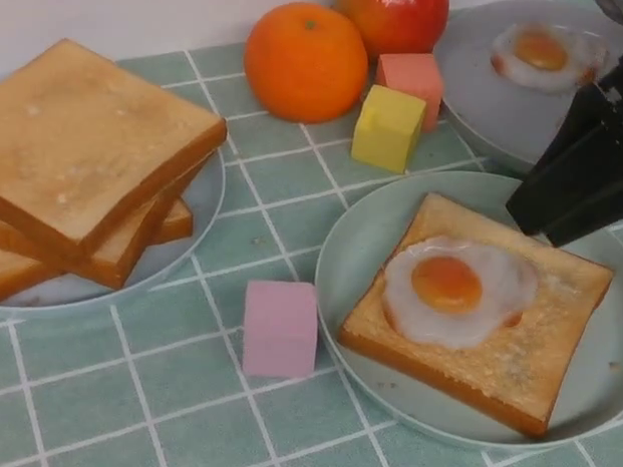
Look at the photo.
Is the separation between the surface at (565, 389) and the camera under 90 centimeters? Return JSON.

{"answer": true}

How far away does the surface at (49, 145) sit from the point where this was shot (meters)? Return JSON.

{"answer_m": 0.487}

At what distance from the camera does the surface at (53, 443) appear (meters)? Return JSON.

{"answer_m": 0.440}

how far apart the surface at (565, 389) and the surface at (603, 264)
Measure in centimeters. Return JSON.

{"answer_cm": 10.0}

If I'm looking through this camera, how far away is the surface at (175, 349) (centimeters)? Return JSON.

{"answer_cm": 48.2}

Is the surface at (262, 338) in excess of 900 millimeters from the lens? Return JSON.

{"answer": false}

